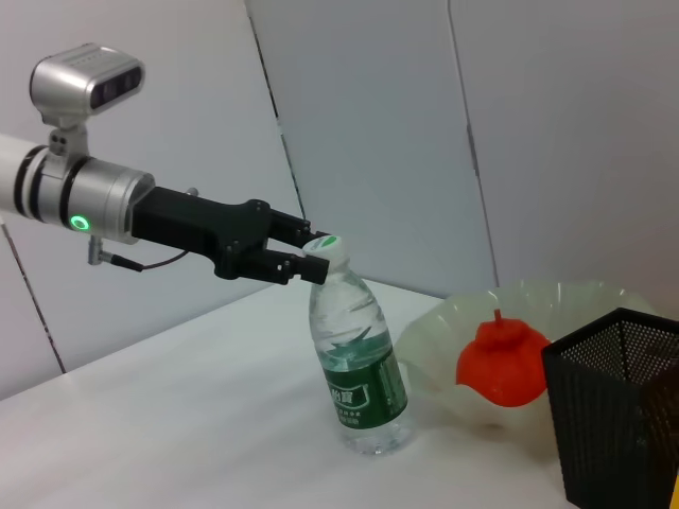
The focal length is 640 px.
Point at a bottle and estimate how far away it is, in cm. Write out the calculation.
Position in the image: (350, 333)
Edge pixels: (320, 238), (386, 451)
Size in pixels = √((386 − 320)² + (451 − 238)²) = 223 px
Physical size ≈ 18.2 cm
Distance = focal length × physical size ÷ size in pixels = 640 × 18.2 ÷ 223 = 52.2 cm
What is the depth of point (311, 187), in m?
0.994
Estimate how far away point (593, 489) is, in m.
0.401
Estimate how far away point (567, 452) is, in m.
0.411
